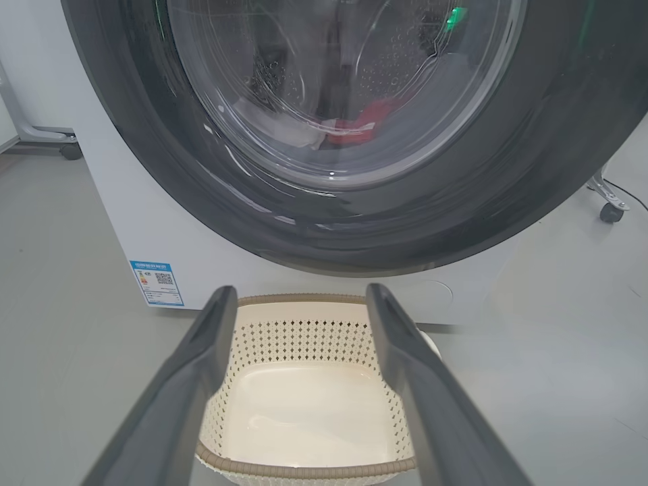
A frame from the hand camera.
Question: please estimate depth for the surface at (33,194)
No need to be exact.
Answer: Somewhere near 33 in.

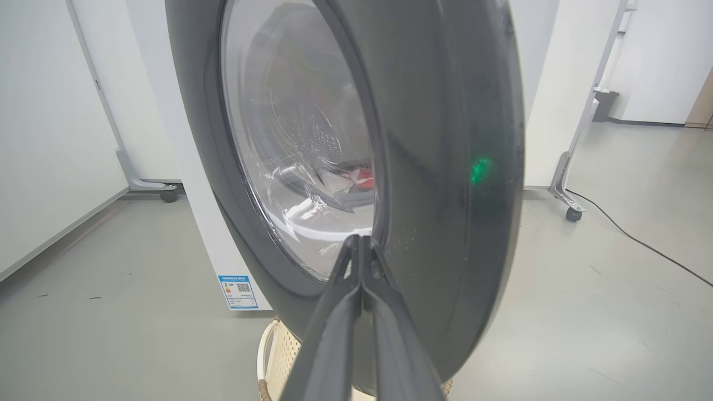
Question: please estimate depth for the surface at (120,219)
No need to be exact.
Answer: Somewhere near 39 in.

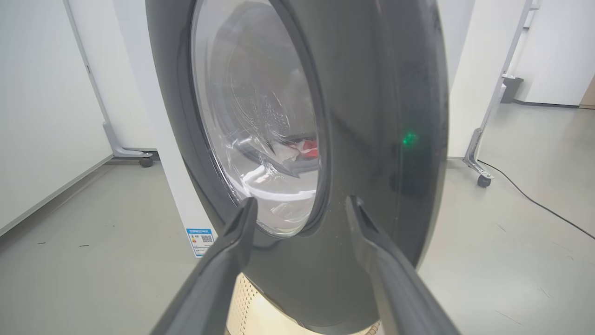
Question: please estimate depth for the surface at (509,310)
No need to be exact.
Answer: Somewhere near 21 in.

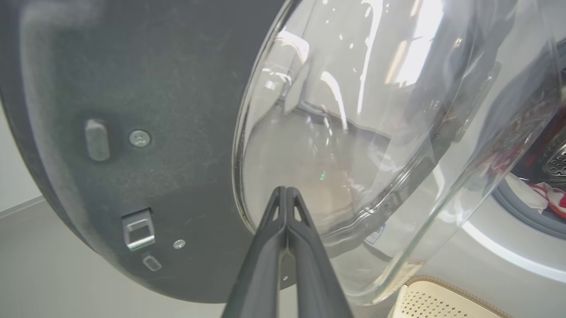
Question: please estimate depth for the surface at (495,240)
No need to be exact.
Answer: Somewhere near 15 in.

